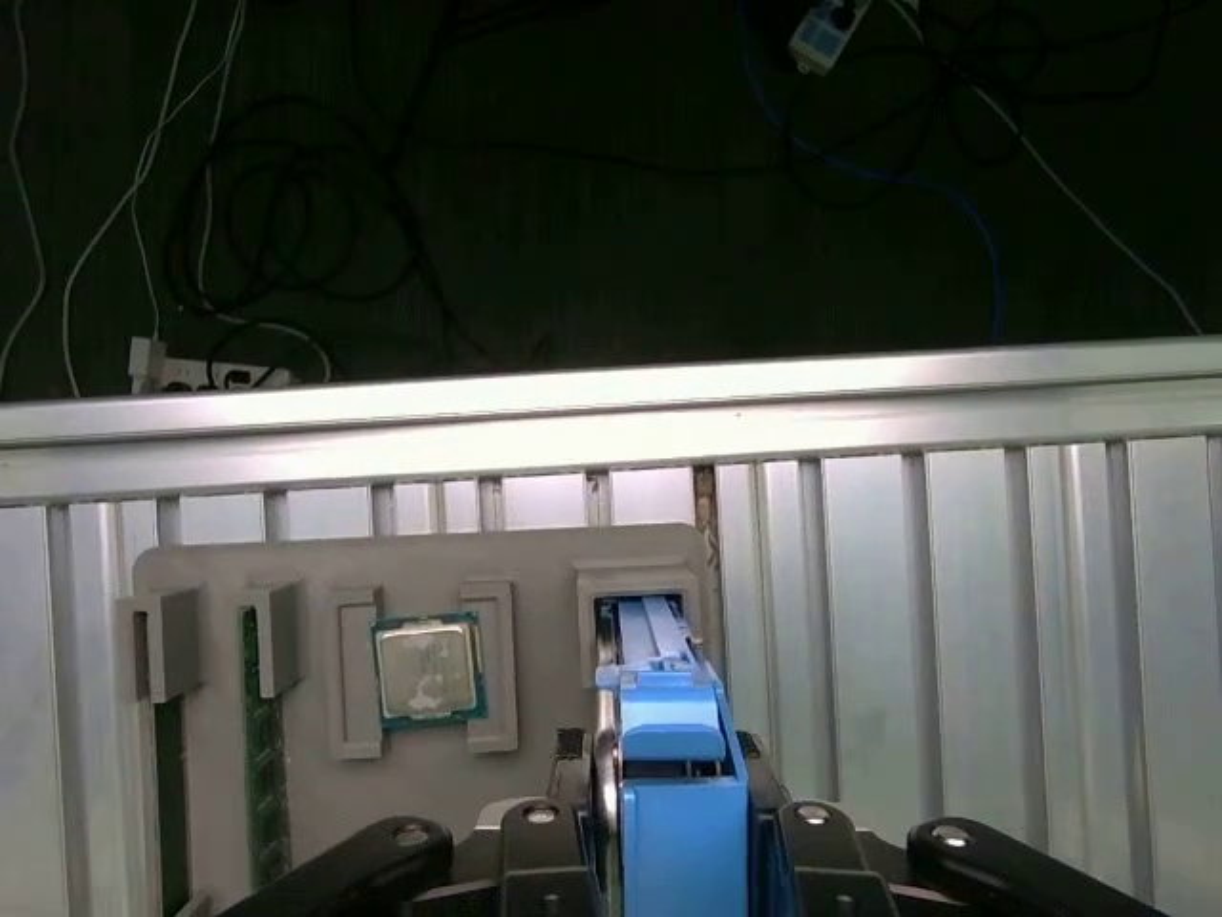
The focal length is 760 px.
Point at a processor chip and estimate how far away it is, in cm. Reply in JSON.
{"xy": [424, 669], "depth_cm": 26.1}
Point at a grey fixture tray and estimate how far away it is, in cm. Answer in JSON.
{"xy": [516, 564], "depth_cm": 27.4}
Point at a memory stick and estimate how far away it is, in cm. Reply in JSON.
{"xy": [262, 765], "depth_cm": 25.6}
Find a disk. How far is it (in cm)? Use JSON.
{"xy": [661, 711], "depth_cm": 13.6}
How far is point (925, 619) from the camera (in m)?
0.286
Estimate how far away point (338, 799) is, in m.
0.269
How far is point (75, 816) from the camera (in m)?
0.275
